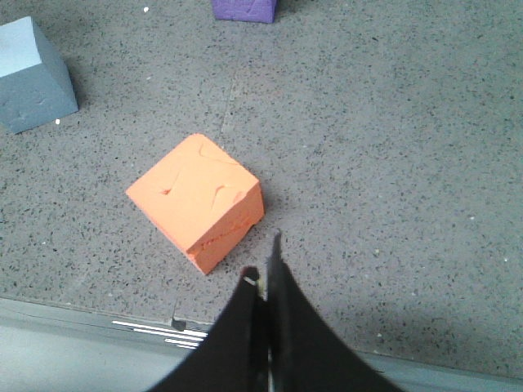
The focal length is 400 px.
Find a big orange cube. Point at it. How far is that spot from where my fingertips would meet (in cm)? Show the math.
Where the fingertips would meet: pixel (269, 296), depth ≈ 11.7 cm
Big orange cube: pixel (198, 195), depth ≈ 25.0 cm
Forward = object depth - fingertip depth = 25.0 - 11.7 = 13.3 cm
Right of the fingertips ≈ -4.0 cm
Down from the fingertips ≈ -2.6 cm
Distance = √(forward² + right² + down²) = √(13.3² + (-4.0)² + (-2.6)²) = 14.1 cm
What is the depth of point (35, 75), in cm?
31.8
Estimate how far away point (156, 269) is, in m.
0.293
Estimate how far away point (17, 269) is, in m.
0.301
